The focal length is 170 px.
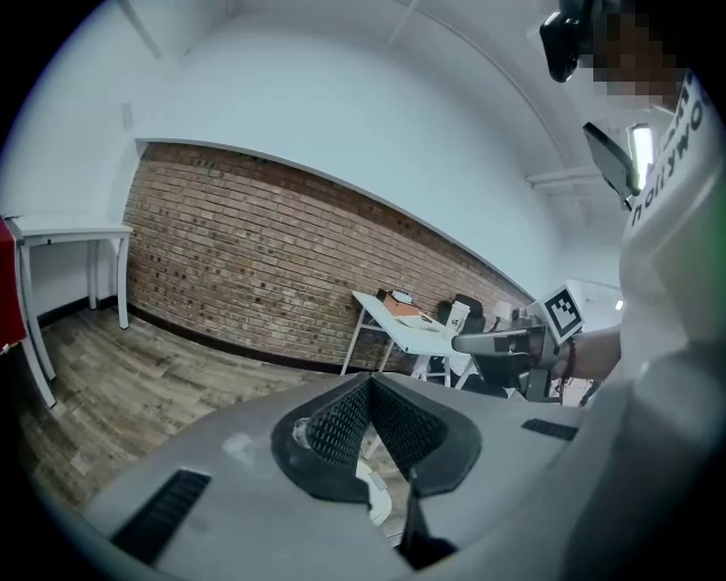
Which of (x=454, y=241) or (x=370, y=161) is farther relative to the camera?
(x=454, y=241)

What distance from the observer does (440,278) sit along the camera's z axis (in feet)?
5.01

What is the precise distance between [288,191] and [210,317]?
107.3 centimetres

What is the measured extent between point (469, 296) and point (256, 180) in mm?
2162

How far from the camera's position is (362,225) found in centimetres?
120.7

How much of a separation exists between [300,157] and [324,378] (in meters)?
1.60

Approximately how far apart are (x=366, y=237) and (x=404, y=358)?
1177mm

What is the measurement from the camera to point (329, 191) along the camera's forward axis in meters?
1.08

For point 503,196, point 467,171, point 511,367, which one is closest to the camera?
point 511,367

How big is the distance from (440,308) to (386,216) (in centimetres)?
98.4

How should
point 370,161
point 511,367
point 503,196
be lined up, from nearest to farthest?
point 511,367 < point 370,161 < point 503,196

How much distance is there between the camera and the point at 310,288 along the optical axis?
1.20 metres

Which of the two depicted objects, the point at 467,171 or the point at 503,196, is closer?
the point at 467,171

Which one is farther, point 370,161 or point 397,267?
point 397,267

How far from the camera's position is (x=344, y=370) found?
135.8cm

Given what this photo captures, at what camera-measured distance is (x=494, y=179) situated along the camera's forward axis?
4.351ft

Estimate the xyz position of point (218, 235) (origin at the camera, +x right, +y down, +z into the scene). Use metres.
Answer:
(-1.003, -0.372, 0.916)

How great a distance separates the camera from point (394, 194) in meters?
1.09

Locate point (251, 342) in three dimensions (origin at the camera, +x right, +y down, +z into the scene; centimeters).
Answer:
(-88.4, 39.8, 113.9)

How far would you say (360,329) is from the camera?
1384mm

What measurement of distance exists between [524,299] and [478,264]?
1499mm

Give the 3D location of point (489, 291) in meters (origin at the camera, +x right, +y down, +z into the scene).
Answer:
(1.473, 0.009, 1.803)

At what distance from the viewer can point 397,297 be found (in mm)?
1041
